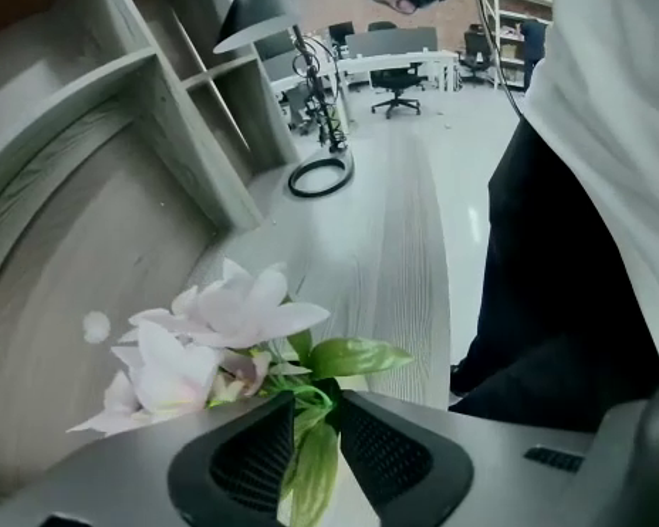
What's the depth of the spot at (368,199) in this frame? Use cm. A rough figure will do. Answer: 39 centimeters.
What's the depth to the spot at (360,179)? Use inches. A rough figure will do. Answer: 17 inches.
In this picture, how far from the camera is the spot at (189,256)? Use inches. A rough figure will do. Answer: 15 inches.
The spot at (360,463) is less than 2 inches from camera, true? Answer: Nope.
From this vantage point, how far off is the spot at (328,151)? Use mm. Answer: 511 millimeters.
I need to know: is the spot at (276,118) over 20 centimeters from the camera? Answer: Yep.
